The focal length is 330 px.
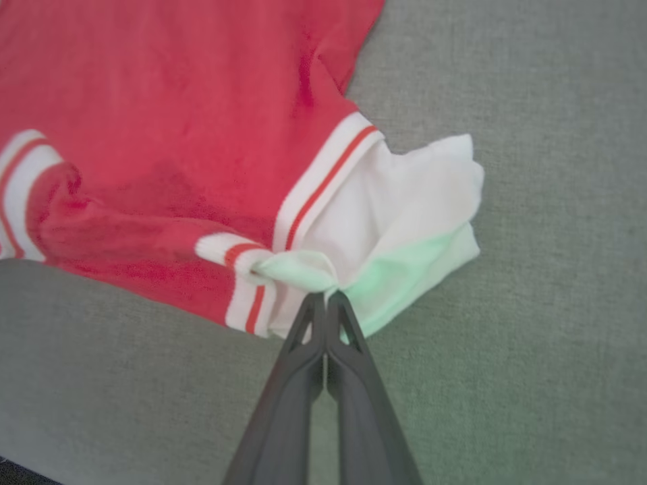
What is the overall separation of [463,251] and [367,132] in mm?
68

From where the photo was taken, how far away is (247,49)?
192mm

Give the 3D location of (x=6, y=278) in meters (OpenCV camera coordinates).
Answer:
(-0.189, 0.021, 0.192)

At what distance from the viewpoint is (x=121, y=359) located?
167 millimetres

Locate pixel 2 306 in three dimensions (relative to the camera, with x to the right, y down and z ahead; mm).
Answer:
(-190, 38, 188)

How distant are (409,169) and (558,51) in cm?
10.8

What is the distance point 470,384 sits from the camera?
0.137m

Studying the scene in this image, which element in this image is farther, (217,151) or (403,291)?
(217,151)

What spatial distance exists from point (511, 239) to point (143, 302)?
18.3 centimetres

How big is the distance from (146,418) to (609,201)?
240mm

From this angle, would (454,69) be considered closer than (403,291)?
No

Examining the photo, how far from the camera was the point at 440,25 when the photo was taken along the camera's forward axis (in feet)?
0.620

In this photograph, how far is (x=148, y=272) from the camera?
0.538ft

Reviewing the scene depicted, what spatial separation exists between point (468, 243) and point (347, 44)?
128 mm

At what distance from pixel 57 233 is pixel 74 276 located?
0.028 m

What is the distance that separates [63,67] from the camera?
226 mm

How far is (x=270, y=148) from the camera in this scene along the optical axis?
17.3 cm

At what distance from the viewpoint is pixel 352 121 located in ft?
0.525

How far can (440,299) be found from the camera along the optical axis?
0.147m

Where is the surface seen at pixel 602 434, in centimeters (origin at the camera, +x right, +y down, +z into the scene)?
(11.1, 7.6, 12.3)
